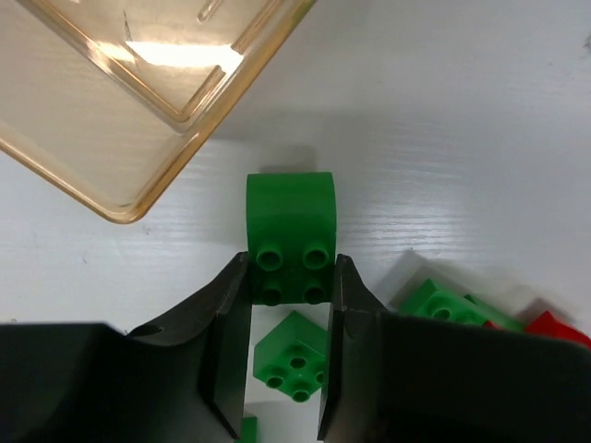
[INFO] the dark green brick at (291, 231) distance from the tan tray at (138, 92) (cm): 7.4
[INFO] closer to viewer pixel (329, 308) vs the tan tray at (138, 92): pixel (329, 308)
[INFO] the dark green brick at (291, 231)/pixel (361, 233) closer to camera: dark green brick at (291, 231)
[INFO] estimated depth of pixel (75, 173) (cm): 14.2
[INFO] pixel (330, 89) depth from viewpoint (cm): 13.3
